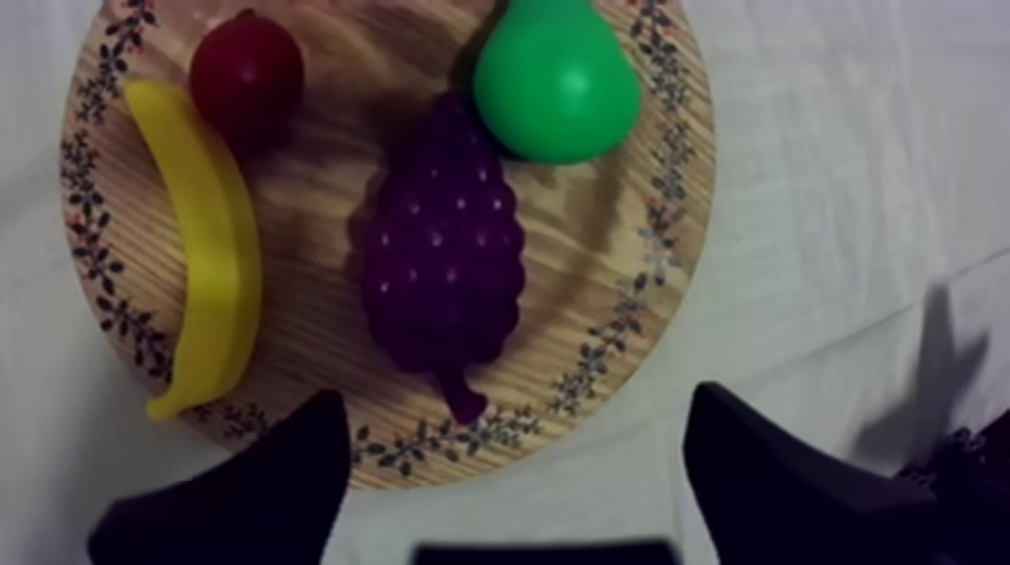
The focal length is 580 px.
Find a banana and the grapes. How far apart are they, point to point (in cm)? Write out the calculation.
Banana: pixel (205, 248), depth ≈ 21.2 cm
Grapes: pixel (444, 248), depth ≈ 22.2 cm
Gap in the image plane ≈ 9.8 cm
Depth gap = 22.2 - 21.2 = 1.0 cm
Total distance = √(gap in the image plane² + depth gap²) = √(9.8² + 1.0²) = 9.9 cm
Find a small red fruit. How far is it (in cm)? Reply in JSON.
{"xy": [244, 77], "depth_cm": 19.7}
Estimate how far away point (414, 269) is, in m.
0.220
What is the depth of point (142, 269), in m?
0.238
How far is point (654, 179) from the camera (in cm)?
27.5
